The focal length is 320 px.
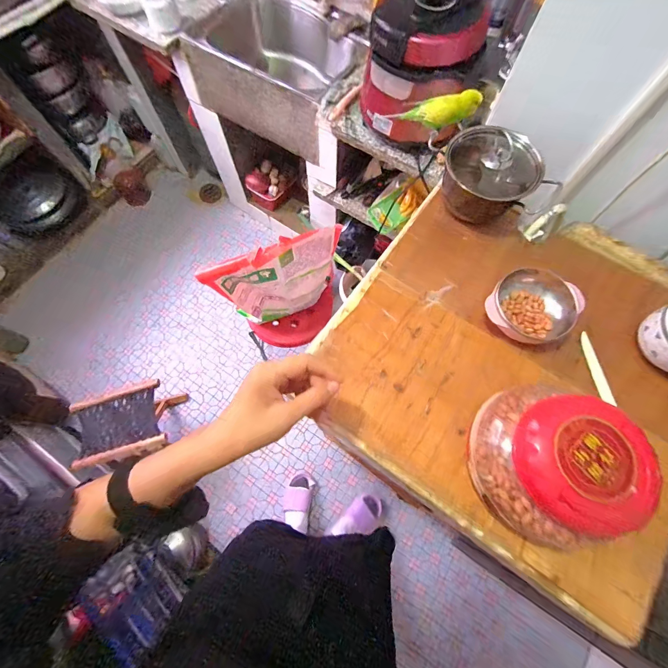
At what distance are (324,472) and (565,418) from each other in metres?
1.16

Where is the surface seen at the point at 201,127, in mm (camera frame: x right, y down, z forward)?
(-549, -859, 1333)

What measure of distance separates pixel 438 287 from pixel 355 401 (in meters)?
0.23

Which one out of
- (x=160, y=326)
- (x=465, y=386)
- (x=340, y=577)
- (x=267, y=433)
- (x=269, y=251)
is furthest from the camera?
(x=160, y=326)

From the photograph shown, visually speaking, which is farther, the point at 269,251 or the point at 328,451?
the point at 328,451

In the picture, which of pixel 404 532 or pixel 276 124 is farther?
pixel 404 532

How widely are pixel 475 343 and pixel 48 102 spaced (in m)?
1.95

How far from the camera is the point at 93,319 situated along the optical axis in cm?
163.5

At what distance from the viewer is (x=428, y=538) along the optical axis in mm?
1239

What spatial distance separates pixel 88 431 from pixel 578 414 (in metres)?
1.39

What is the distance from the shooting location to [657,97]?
430 mm

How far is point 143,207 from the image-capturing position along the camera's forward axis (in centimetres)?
178.2

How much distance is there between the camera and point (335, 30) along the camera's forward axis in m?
1.04

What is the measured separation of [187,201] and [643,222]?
72.54 inches

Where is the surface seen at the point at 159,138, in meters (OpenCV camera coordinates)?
(-0.876, -0.976, 1.603)

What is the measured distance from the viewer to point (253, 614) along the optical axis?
2.354 ft

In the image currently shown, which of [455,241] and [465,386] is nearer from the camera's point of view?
[465,386]

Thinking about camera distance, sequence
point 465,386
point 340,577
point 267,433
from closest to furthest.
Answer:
point 267,433
point 465,386
point 340,577

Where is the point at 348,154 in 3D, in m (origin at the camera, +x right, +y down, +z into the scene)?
(0.050, -0.601, 1.071)

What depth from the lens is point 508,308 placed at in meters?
0.51

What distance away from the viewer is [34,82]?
127.6 cm

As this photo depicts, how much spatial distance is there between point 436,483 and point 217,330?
133.0cm

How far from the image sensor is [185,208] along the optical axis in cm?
174.0
